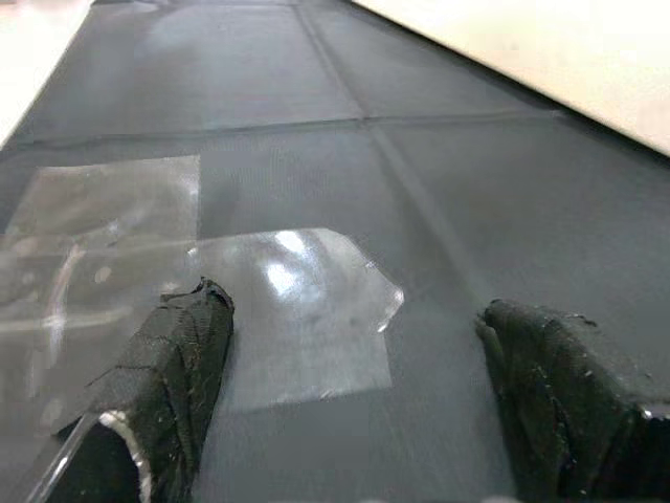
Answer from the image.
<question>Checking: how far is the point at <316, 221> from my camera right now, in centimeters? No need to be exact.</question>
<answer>Close to 15 cm.</answer>
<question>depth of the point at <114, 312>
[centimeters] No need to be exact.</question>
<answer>The camera is 11 cm from the point at <114, 312>.</answer>
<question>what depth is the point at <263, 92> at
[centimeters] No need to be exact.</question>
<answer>That's 24 cm.</answer>
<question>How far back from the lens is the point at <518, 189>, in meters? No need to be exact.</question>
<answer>It's about 0.17 m away.</answer>
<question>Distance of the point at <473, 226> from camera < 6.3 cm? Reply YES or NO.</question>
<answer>NO</answer>
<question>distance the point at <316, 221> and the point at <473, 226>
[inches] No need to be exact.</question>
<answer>It's about 2 in.</answer>
